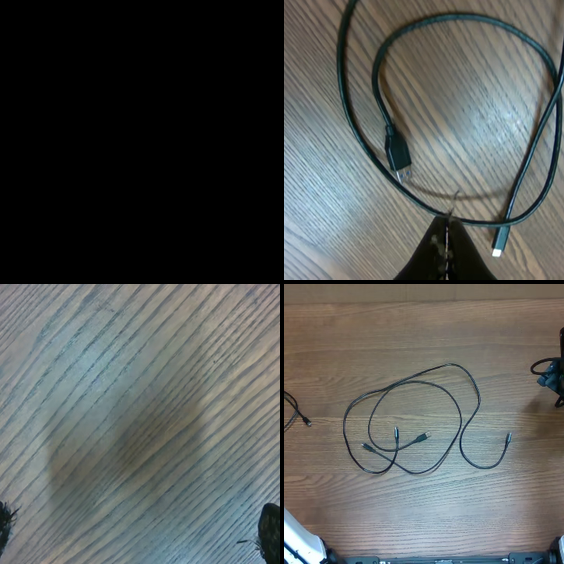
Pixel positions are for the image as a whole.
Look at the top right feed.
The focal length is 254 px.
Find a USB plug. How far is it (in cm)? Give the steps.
Location: (397, 154)
Opposite edges: (386, 154), (408, 149)
Size in pixels = √((408 - 386)² + (154 - 149)²) = 23 px
Real size ≈ 1.8 cm
Distance = focal length × real size / size in pixels = 254 × 1.8 / 23 = 19.9 cm
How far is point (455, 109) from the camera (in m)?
0.196
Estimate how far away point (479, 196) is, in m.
0.222
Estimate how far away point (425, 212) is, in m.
0.224
